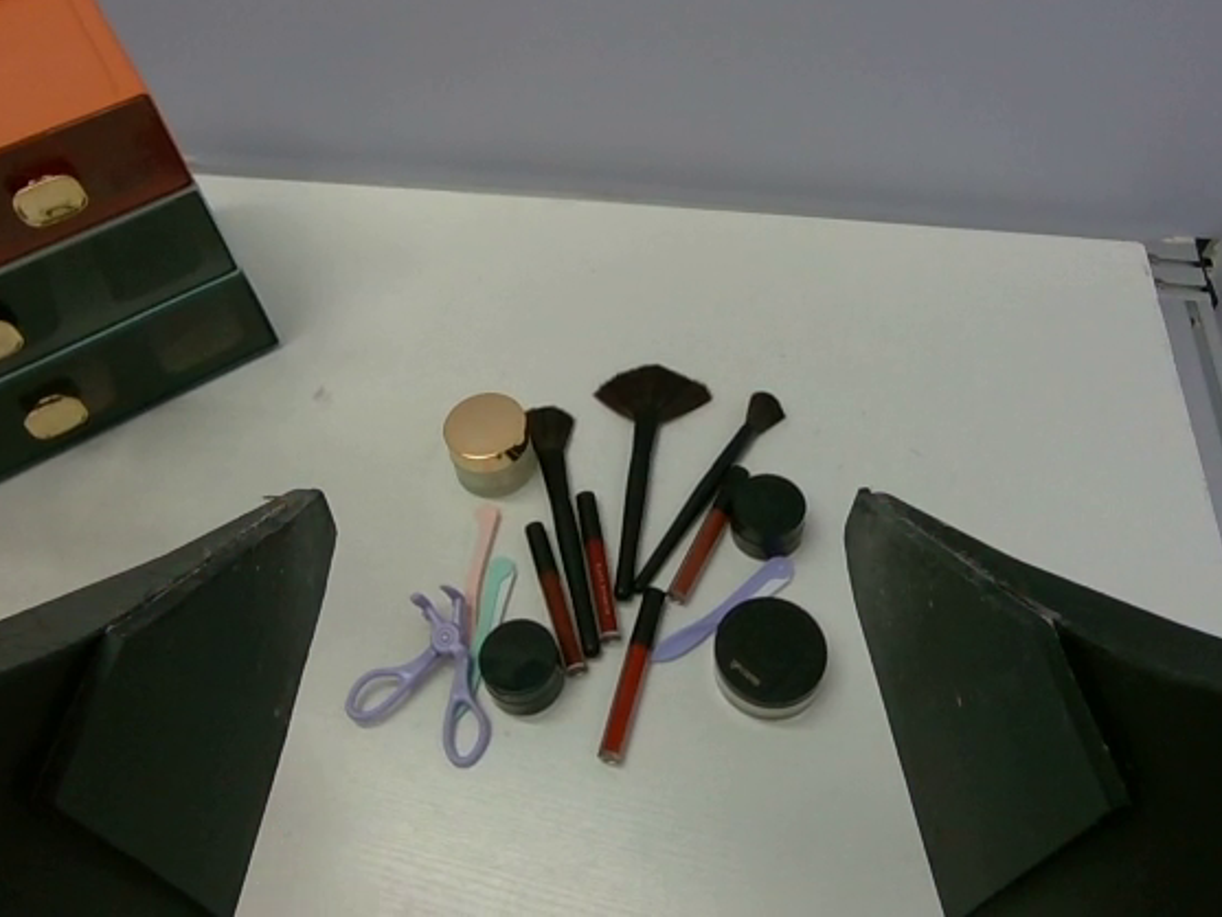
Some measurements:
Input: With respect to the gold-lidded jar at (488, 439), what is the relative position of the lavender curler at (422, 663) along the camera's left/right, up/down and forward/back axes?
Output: 1.3 inches left, 5.0 inches down, 2.4 inches back.
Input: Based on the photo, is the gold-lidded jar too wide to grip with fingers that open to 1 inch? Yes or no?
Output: Yes.
